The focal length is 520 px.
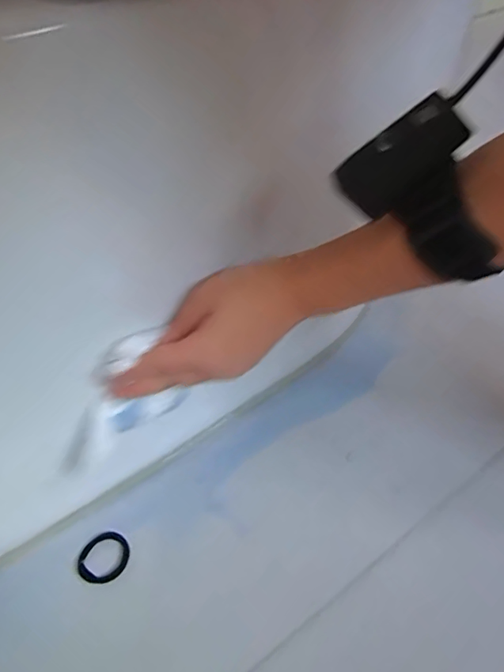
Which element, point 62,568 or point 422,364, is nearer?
point 62,568

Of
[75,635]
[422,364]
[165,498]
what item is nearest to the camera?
[75,635]

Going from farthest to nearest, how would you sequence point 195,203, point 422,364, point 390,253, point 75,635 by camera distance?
point 422,364 → point 75,635 → point 195,203 → point 390,253

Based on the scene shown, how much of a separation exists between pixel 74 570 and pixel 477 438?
37.8 cm

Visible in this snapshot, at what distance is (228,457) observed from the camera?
0.496 metres

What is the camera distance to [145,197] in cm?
31.3

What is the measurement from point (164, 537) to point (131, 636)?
73mm

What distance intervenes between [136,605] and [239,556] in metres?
0.086

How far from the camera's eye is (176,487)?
0.477 meters

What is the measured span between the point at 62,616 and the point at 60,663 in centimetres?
3.1

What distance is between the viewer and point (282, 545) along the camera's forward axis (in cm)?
44.0

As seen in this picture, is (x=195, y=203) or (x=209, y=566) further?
(x=209, y=566)

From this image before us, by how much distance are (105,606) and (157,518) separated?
0.074 meters

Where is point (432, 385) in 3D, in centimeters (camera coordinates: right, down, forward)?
(19.1, 5.2, 54.1)

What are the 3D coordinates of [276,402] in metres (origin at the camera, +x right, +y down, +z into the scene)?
(0.026, 0.068, 0.532)

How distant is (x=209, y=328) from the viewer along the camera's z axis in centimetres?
33.7

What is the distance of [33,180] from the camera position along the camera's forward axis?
28.6cm

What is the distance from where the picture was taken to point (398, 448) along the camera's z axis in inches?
19.33

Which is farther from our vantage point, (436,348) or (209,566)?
(436,348)

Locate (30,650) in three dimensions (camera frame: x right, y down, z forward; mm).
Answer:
(-162, 230, 400)

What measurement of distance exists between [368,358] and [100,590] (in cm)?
33.2

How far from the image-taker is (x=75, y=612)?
0.416m

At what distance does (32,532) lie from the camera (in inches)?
17.40
